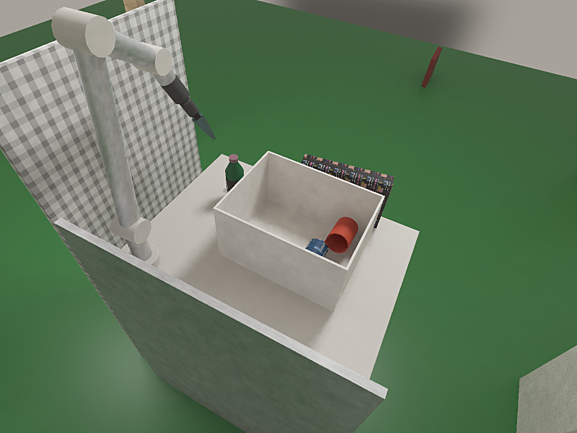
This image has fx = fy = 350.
the mug at (344, 229) depth value: 109.7 centimeters
nearer item, the point at (211, 298) vs the point at (285, 260): the point at (211, 298)
larger camera distance the point at (186, 296) or the point at (265, 199): the point at (265, 199)
